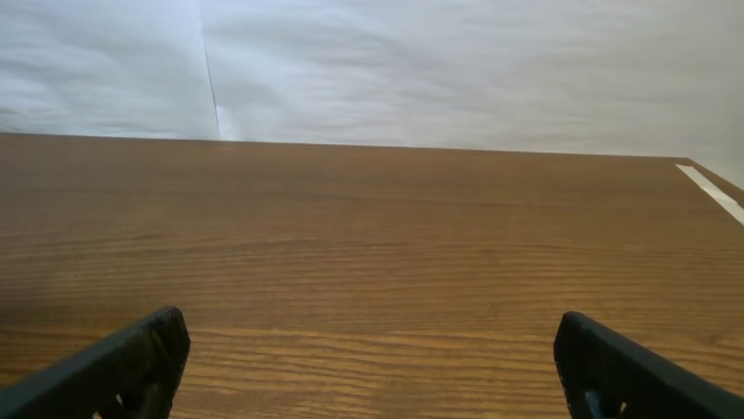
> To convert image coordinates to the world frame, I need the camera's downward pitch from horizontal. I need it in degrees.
32
